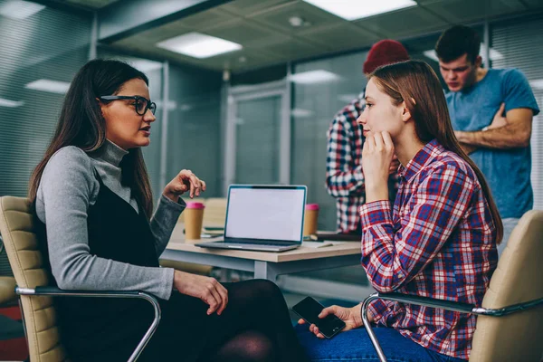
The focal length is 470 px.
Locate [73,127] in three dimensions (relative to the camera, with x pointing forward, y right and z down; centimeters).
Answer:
(137, -58, -16)

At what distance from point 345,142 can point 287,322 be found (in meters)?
1.32

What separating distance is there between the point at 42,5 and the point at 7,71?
0.76m

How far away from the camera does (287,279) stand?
18.5 feet

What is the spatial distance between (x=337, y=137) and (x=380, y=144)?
1217 mm

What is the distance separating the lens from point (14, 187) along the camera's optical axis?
4.51 m

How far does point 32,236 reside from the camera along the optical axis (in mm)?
1275

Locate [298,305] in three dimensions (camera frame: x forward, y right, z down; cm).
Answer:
(143, 8, 38)

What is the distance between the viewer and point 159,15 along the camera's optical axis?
4359mm

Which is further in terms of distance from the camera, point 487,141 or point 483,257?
point 487,141

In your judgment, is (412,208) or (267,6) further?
(267,6)

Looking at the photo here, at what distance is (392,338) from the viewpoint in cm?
120

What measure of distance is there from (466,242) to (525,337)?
290 mm

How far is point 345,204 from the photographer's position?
2.51 meters

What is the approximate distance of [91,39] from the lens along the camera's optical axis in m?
5.09

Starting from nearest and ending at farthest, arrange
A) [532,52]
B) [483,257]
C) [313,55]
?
[483,257], [532,52], [313,55]

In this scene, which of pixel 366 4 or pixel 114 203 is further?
pixel 366 4

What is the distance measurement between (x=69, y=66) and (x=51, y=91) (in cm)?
35

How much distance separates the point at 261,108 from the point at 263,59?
0.67 meters

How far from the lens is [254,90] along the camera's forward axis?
6.37 m

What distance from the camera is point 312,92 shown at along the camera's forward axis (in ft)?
19.0

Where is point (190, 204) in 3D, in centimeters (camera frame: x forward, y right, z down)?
(212, -37, 10)

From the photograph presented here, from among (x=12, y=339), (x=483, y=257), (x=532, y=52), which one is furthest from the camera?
(x=532, y=52)
